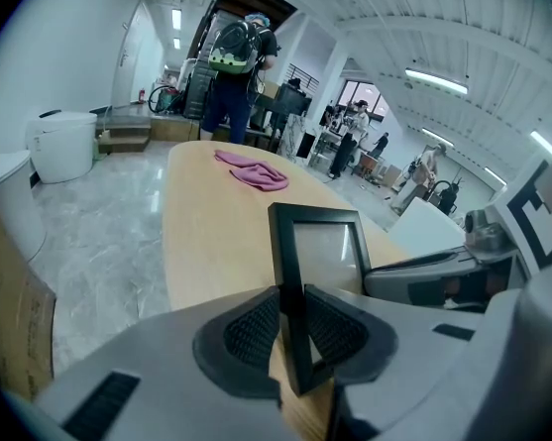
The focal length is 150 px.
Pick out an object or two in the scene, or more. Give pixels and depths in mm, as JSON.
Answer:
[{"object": "pink cloth", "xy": [253, 169], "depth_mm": 359}]

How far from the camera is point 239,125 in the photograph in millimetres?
1171

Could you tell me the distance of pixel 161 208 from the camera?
2.533 feet

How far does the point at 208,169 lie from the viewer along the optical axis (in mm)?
327

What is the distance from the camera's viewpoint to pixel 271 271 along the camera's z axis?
6.74 inches

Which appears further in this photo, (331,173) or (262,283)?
(331,173)

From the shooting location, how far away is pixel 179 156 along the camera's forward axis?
34.0cm

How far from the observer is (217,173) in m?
0.324

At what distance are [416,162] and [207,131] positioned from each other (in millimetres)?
3269

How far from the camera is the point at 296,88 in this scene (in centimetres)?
211.4

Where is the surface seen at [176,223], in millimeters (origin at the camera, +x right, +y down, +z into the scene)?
(-130, 5, 179)

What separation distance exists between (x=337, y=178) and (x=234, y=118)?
2244mm

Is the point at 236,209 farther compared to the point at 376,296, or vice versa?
the point at 236,209

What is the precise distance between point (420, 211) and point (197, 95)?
274.0 cm

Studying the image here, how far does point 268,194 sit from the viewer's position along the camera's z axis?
320mm

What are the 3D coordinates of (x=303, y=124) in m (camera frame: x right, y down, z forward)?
(0.395, -1.432, 1.953)

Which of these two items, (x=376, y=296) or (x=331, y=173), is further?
(x=331, y=173)

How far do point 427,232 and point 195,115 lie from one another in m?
2.824
